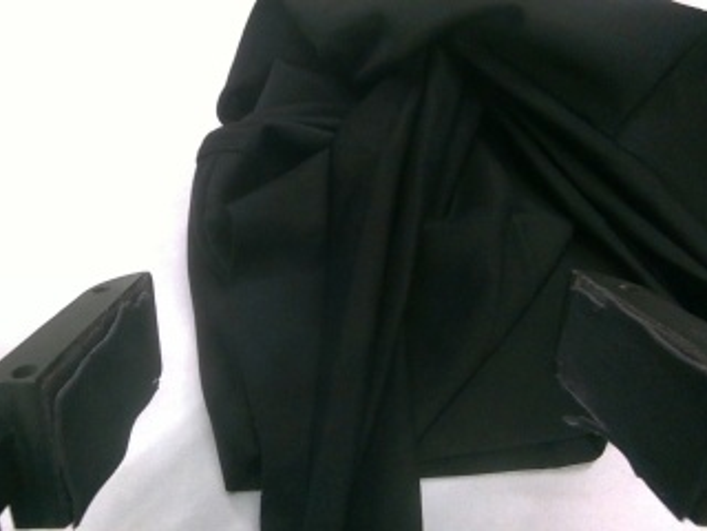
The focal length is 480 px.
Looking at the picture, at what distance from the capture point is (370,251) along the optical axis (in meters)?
0.13

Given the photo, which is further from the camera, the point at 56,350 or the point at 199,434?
the point at 199,434

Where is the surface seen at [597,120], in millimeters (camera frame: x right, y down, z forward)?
(89, -53, 185)

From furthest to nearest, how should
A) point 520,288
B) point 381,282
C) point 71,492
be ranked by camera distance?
point 520,288
point 381,282
point 71,492

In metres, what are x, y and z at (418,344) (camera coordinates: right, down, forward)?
(0.017, 0.021, 0.131)

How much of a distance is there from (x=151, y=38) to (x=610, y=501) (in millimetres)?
251

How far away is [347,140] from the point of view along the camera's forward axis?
0.15 metres

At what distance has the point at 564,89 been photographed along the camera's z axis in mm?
181

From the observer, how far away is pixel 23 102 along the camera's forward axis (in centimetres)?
17.8

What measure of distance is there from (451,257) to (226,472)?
3.37 inches

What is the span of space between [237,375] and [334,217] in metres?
0.05

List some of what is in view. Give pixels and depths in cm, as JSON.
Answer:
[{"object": "cloth", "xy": [460, 222], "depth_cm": 15.4}]

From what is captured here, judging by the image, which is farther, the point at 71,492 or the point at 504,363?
the point at 504,363

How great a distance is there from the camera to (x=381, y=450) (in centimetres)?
10.3

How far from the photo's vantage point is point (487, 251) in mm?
144

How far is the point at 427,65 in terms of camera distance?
0.539 feet

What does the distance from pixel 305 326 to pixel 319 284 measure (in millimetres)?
14

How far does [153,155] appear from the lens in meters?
0.18
